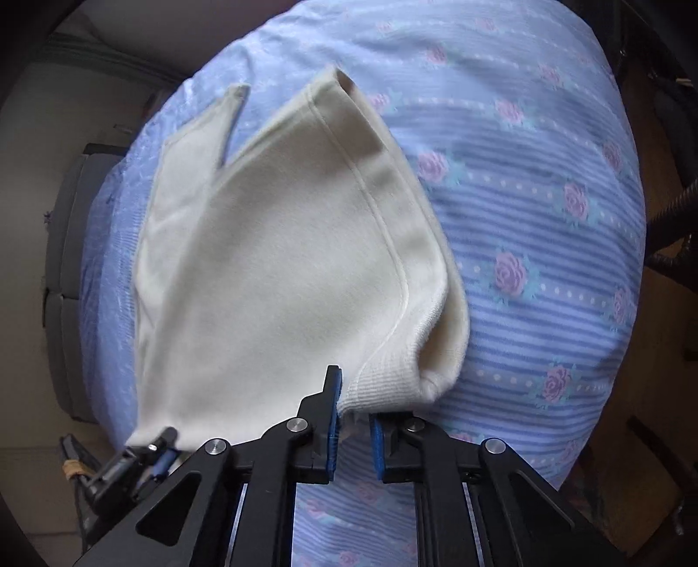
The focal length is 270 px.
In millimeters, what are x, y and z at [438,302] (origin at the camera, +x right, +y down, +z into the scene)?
(36, 1, 107)

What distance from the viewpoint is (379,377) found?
0.091 metres

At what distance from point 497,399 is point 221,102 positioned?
1.277 ft

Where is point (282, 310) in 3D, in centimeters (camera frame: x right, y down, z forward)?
(-4.3, 0.6, 16.1)

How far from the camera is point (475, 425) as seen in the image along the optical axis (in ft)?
0.399

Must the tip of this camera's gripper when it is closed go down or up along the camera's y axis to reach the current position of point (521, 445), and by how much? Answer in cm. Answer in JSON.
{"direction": "down", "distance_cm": 4.5}

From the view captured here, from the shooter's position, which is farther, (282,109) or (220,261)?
(220,261)

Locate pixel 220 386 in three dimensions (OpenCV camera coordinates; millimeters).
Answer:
(-108, 71, 192)

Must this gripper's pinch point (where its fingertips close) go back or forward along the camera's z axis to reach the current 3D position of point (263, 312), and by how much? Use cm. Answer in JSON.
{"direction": "forward", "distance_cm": 3.9}

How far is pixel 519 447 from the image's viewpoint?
0.112m

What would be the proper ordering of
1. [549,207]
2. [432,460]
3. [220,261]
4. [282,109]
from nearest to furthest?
[432,460], [549,207], [282,109], [220,261]

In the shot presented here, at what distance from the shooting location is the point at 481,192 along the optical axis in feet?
0.387

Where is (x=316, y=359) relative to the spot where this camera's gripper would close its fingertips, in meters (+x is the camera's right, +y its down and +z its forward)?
(-0.022, -0.002, 0.023)

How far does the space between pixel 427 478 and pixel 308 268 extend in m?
0.124

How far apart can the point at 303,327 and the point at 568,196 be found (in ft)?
0.555

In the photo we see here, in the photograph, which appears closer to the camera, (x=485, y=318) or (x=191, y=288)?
(x=485, y=318)

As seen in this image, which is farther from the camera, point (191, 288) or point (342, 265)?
point (191, 288)

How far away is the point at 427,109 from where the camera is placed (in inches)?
4.92

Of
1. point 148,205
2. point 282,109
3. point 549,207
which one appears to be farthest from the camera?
point 148,205

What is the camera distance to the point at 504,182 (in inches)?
4.45

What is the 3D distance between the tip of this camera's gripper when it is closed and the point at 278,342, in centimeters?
5.9

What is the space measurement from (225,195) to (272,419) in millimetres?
161

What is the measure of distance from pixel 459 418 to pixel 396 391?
6.6 centimetres

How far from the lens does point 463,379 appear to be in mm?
125

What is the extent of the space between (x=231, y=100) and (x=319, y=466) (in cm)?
33.5

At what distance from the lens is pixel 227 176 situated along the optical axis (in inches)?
6.44

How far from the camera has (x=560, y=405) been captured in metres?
0.105
